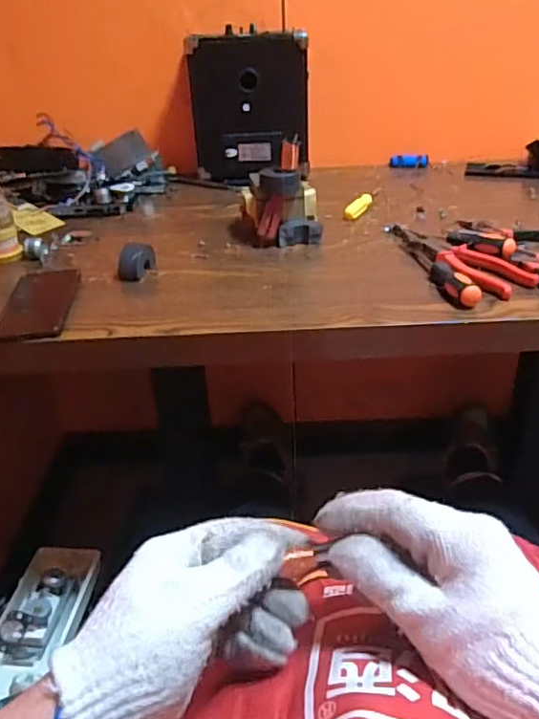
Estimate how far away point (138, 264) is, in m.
0.734
